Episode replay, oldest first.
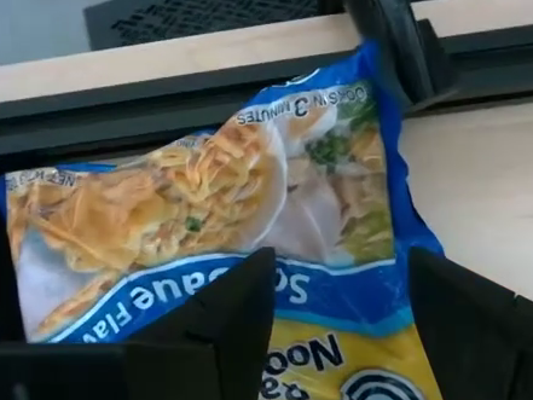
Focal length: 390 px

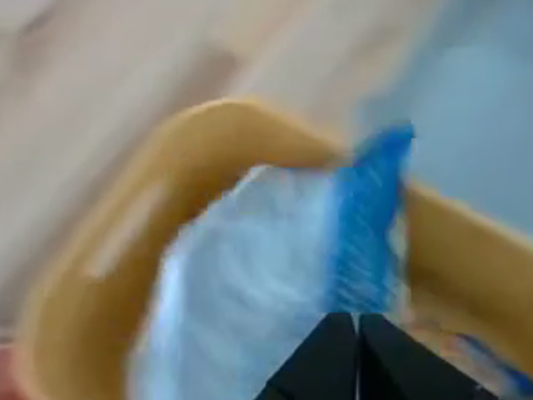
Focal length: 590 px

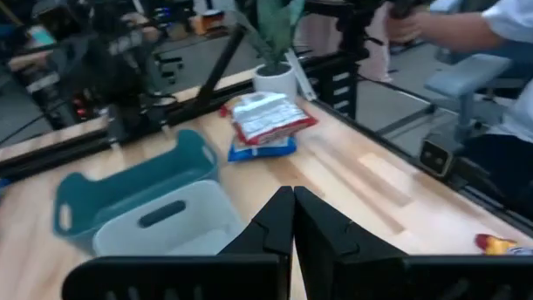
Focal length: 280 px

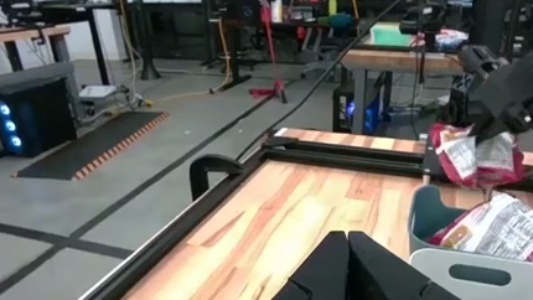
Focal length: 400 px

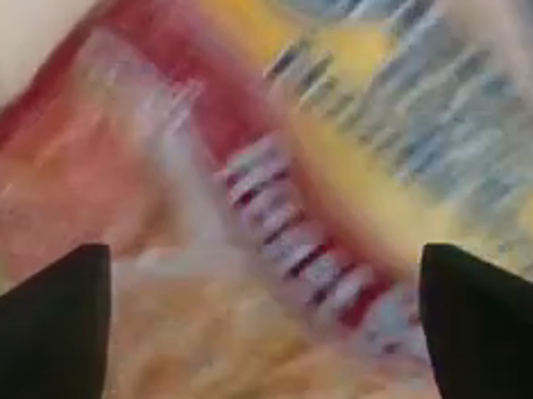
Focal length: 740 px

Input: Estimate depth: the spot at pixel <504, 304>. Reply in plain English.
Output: 87 mm.
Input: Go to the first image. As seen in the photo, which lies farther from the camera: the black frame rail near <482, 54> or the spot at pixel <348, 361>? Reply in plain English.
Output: The more distant is the black frame rail near <482, 54>.
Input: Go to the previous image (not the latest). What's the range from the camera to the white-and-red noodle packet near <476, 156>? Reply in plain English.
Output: About 527 mm from the camera.
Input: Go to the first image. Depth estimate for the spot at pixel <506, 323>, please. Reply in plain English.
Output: Roughly 61 mm.
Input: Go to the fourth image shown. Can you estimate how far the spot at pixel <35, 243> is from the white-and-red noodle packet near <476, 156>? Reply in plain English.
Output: Straight line: 2171 mm.
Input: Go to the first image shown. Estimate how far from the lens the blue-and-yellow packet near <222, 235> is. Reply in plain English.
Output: 106 mm or so.
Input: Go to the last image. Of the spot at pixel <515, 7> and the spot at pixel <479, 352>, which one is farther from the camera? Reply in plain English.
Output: the spot at pixel <515, 7>
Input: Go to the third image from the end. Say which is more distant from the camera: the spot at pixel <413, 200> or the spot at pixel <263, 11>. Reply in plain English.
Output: The spot at pixel <263, 11>, by depth.
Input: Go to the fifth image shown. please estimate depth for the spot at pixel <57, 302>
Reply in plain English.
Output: Roughly 83 mm.
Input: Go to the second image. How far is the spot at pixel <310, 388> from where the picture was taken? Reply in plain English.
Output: About 73 mm from the camera.
